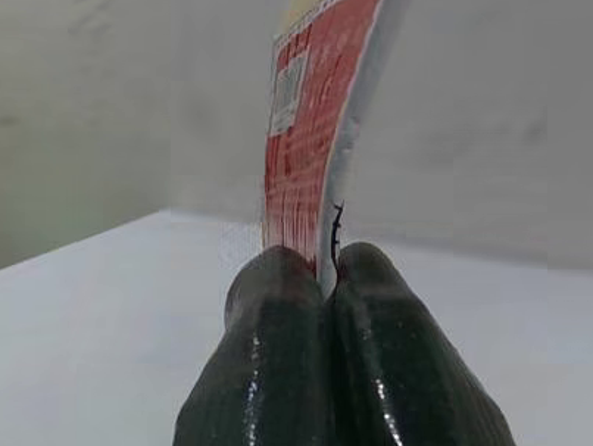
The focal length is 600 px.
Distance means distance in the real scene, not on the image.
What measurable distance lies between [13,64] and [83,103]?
152mm

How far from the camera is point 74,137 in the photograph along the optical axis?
945mm

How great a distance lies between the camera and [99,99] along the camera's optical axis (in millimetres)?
915

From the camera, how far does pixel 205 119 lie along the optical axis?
0.863m

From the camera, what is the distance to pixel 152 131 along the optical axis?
0.894m

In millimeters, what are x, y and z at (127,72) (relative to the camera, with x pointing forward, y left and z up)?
(890, 255, 226)

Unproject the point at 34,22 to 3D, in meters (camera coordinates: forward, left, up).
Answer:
(0.927, 0.414, 0.316)

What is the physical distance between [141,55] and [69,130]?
18.2 centimetres

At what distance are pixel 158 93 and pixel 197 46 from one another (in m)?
0.093

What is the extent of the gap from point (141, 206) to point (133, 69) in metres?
0.207

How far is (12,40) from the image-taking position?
0.951 m

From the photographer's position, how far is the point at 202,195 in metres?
0.884

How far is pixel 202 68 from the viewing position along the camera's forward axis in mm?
852

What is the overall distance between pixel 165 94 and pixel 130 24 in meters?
0.116

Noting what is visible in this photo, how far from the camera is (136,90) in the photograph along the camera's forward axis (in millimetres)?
890

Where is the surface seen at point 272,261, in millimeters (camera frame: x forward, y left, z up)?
(84, 3, -5)

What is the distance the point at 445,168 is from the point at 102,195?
0.531 metres

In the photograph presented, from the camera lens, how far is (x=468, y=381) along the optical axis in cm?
6.6
